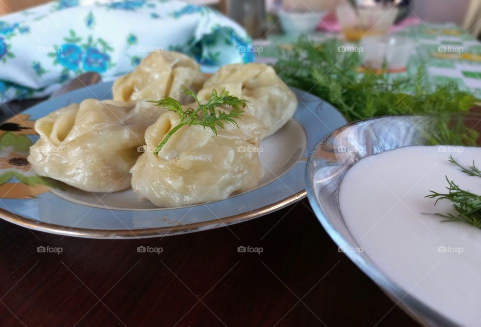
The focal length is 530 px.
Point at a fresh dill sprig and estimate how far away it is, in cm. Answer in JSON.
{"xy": [203, 112], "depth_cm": 27.5}
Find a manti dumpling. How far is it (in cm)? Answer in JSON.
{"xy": [92, 142], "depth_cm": 28.0}
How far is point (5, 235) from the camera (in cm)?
25.4
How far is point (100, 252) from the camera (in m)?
0.244
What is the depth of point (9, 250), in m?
0.246
